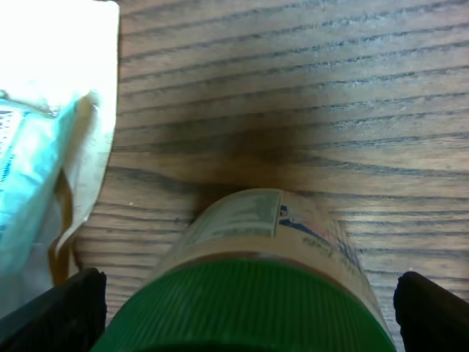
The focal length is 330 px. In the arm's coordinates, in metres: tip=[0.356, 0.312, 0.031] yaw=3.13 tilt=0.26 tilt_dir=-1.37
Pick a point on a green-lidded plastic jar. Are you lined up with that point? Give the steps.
Green-lidded plastic jar: pixel (258, 286)
Going straight down, the gripper lands at: (264, 238)
Gap right in the picture ~ 0.002 m
Gap up in the picture ~ 0.020 m, after correcting for the viewing angle (in raw pixels, the point is below the landing spot)
Picture right, in the arm's axes = (cos(yaw), sin(yaw)) = (cos(3.13), sin(3.13)) = (-1.000, 0.012)
Picture up, in the arm's axes = (-sin(yaw), cos(yaw)) = (-0.012, -1.000)
Move = gap right * picture right + gap up * picture up = 0.002 * (-1.000, 0.012) + 0.020 * (-0.012, -1.000) = (-0.002, -0.020) m
Target = tip + move = (0.356, 0.312) + (-0.002, -0.020) = (0.354, 0.292) m
Distance to move = sqrt((-0.002)**2 + (-0.020)**2) = 0.02010 m
Lined up (within 0.02 m)? 0.02010 >= 0.02, so no
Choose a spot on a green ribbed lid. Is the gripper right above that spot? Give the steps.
Green ribbed lid: pixel (243, 305)
Going straight down, the gripper lands at: (264, 238)
Gap right in the picture ~ 0.000 m
Gap up in the picture ~ 0.020 m, after correcting for the viewing angle (in raw pixels, the point is below the landing spot)
Picture right, in the arm's axes = (cos(yaw), sin(yaw)) = (cos(3.13), sin(3.13)) = (-1.000, 0.012)
Picture up, in the arm's axes = (-sin(yaw), cos(yaw)) = (-0.012, -1.000)
Move = gap right * picture right + gap up * picture up = 0.000 * (-1.000, 0.012) + 0.020 * (-0.012, -1.000) = (0.000, -0.020) m
Target = tip + move = (0.356, 0.312) + (0.000, -0.020) = (0.356, 0.292) m
Distance to move = sqrt(0.000**2 + (-0.020)**2) = 0.02000 m
Lined up (within 0.02 m)? 0.02000 >= 0.02, so no
